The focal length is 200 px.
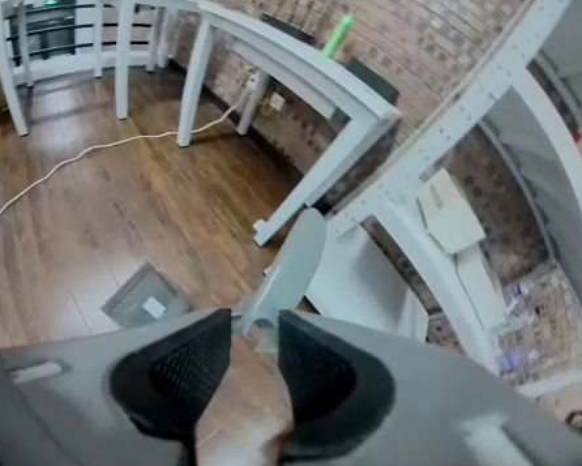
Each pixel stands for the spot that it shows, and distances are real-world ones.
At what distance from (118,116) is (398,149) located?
1.604 meters

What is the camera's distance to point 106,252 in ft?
1.772

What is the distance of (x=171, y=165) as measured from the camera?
0.873 m

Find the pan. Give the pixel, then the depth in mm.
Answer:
(145,298), 566 mm

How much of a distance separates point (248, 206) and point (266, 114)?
0.668 meters

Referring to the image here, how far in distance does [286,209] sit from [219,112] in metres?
1.167

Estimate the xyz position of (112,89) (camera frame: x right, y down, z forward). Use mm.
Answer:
(-1272, -1049, 841)

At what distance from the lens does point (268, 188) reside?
3.868 ft

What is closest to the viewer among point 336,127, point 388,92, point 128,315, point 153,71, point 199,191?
point 128,315

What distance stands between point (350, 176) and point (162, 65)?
6.602 ft

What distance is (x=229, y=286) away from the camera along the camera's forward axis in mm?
774

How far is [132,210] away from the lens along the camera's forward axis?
0.662 metres

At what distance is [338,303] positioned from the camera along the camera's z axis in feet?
2.646

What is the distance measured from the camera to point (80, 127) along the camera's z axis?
621mm

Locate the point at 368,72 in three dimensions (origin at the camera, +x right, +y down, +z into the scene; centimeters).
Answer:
(36.0, -66.3, 67.0)

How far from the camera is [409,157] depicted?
0.388 meters

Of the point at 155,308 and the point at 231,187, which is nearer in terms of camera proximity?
the point at 155,308

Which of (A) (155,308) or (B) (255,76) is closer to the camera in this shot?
(A) (155,308)
